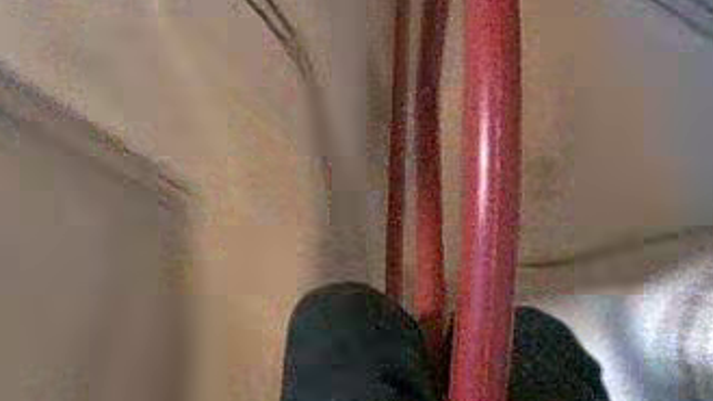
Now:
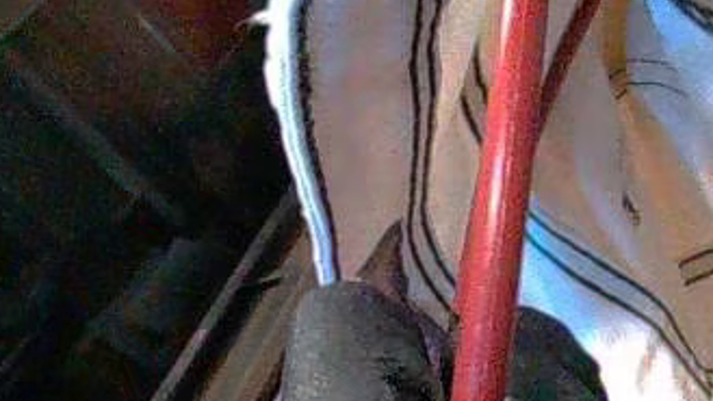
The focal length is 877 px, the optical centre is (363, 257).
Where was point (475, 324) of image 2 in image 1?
moved
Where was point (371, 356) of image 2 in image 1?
on the gripper
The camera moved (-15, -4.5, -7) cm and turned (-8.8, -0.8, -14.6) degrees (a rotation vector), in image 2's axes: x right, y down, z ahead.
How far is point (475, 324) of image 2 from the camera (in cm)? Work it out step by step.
Same point in image 1: it moved, so can't triangulate
Depth by eye: about 6.9 cm
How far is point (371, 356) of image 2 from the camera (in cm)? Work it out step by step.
Same point in image 1: it moves with the camera, so can't triangulate
Depth by eye: about 7.4 cm
